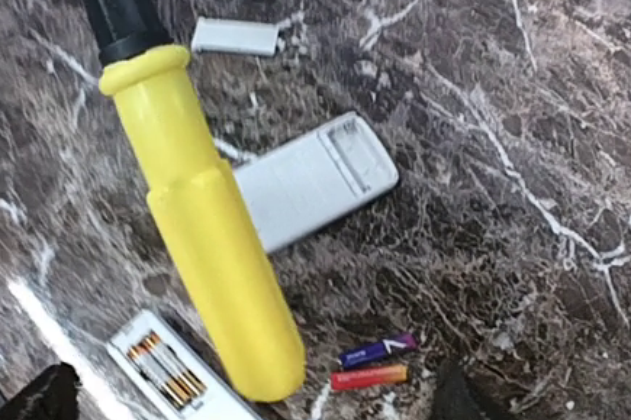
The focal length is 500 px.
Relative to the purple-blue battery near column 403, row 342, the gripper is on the left.
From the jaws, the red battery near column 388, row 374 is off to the right as seen in the photo.
